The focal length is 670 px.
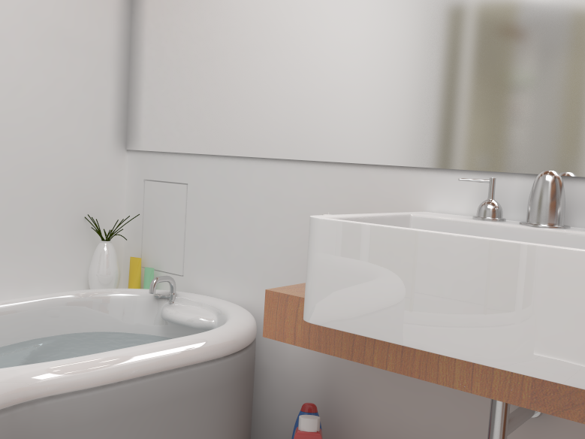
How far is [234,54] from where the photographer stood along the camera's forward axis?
221 cm

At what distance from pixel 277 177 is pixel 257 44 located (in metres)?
0.43

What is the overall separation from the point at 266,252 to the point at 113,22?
1.06 meters

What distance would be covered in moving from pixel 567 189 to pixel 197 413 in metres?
1.07

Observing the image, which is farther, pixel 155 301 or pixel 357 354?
pixel 155 301

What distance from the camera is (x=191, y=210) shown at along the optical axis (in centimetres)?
237

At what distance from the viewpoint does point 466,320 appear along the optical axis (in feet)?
3.78

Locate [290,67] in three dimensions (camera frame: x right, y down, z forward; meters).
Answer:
(-0.01, -0.47, 2.07)

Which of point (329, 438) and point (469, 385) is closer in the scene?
point (469, 385)

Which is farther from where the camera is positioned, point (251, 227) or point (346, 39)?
point (251, 227)

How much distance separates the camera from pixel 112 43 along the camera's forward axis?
97.6 inches

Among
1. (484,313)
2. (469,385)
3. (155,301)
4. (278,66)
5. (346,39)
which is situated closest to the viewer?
(484,313)

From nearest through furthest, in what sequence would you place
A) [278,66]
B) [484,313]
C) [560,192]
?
[484,313] < [560,192] < [278,66]

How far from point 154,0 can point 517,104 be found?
4.71 feet

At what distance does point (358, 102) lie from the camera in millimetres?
1913

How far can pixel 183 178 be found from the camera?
239cm

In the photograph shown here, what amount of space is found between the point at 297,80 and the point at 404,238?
963 mm

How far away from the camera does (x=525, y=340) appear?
109 centimetres

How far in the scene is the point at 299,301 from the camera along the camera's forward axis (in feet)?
5.32

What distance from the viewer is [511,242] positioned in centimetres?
110

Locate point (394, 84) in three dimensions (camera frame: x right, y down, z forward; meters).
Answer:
(0.28, -0.37, 1.84)

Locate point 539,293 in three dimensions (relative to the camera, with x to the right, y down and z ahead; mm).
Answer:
(402, 120, 1072)

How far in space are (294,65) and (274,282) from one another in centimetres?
68
